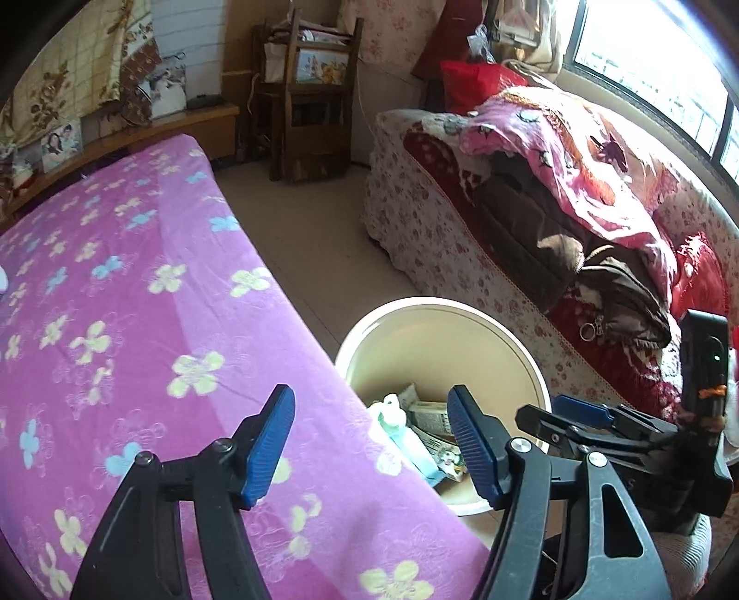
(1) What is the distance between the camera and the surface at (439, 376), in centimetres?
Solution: Roughly 44.9 cm.
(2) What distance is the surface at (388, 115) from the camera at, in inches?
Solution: Roughly 26.2 in.
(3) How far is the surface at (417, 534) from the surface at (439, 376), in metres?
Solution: Roughly 0.339 m.
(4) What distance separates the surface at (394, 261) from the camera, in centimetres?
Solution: Roughly 92.8 cm.
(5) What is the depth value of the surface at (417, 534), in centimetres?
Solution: Roughly 12.3 cm.
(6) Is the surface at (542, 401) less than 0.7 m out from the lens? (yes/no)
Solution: Yes.
